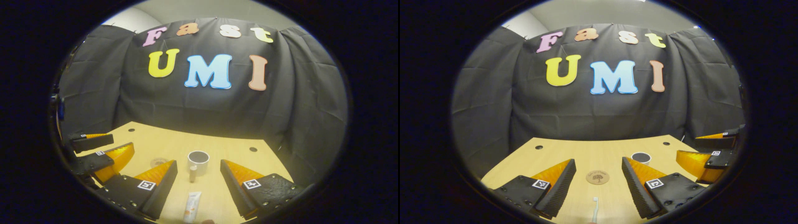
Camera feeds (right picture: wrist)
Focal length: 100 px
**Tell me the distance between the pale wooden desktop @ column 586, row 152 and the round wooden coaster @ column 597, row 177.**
9.3 inches

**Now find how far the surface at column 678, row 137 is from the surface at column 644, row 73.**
36.9 inches

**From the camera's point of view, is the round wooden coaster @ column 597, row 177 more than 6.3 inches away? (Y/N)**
Y

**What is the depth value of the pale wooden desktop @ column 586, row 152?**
22.6 inches

